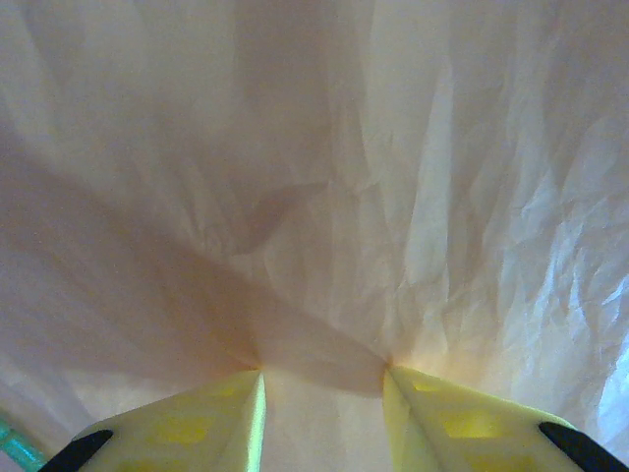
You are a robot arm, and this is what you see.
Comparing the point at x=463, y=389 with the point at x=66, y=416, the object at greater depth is the point at x=66, y=416.
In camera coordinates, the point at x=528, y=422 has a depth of 0.064 metres.
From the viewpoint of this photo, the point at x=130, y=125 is 0.066 metres away.
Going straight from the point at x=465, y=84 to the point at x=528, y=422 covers 0.057 metres.
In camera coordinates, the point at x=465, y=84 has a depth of 0.060 metres.
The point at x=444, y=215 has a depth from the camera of 0.072 metres.
